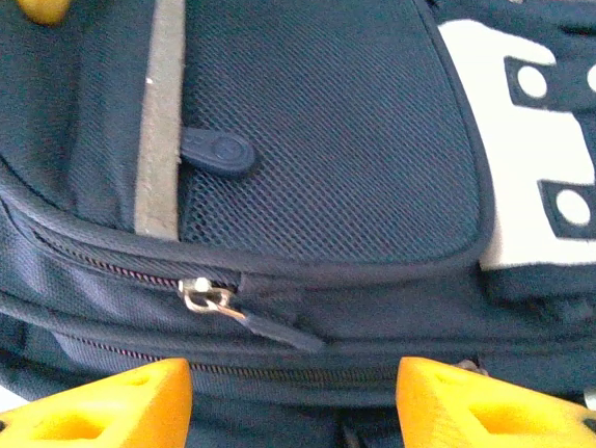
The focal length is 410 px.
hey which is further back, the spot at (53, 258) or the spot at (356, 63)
the spot at (356, 63)
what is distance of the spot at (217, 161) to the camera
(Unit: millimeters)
112mm
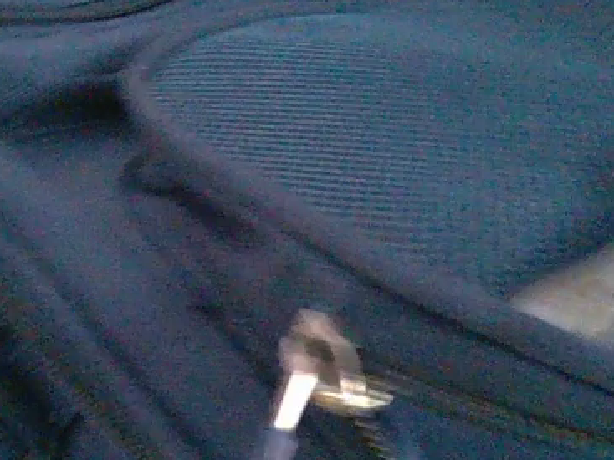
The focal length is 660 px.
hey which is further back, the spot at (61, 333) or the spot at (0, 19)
the spot at (0, 19)
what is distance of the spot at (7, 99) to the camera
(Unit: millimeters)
150mm
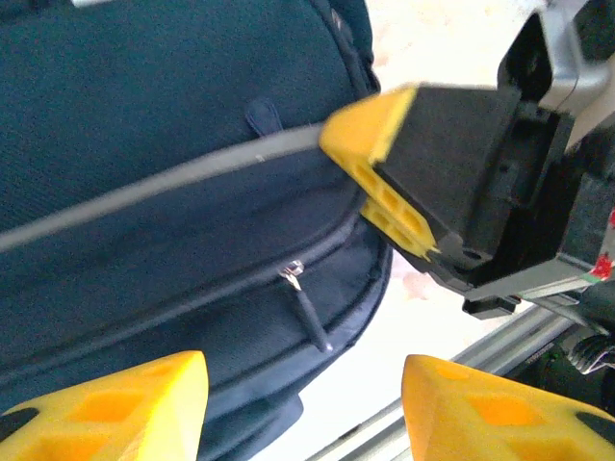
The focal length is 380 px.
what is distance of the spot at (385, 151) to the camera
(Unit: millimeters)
126mm
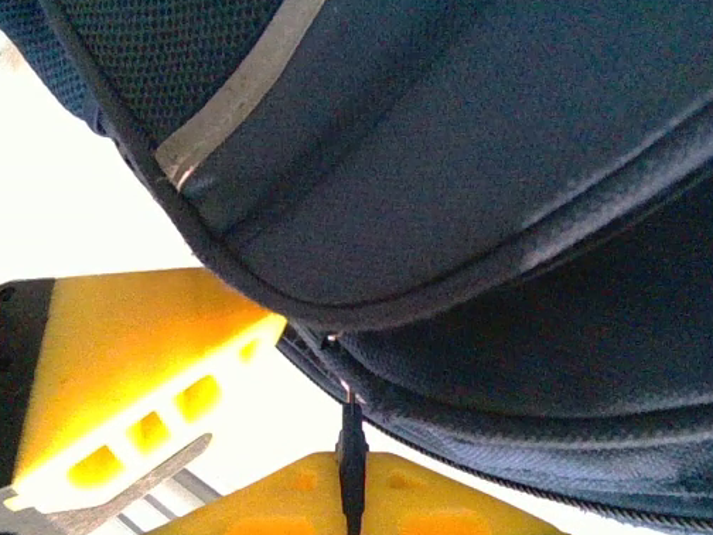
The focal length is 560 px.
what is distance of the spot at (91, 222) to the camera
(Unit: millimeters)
291mm
